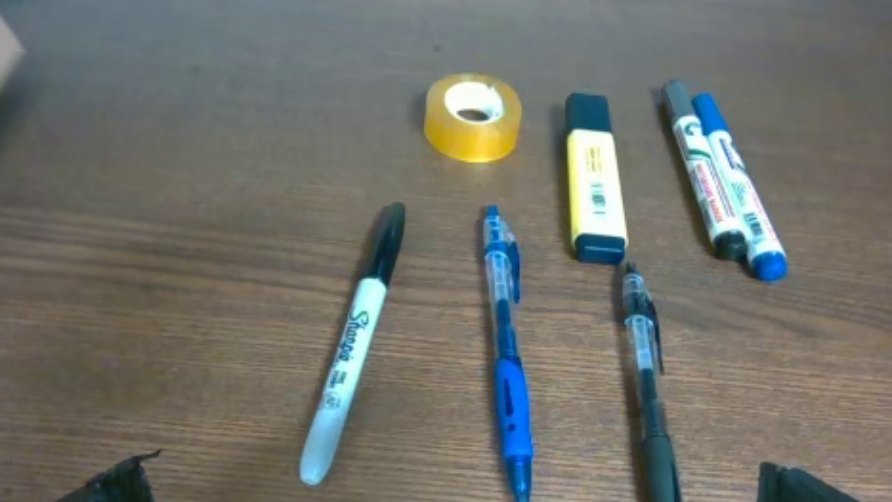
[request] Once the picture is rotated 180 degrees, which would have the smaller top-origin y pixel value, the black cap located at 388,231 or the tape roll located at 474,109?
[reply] the black cap
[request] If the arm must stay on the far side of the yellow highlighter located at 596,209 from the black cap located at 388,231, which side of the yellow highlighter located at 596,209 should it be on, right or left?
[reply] right
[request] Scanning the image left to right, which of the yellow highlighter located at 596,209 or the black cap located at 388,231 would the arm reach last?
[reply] the yellow highlighter
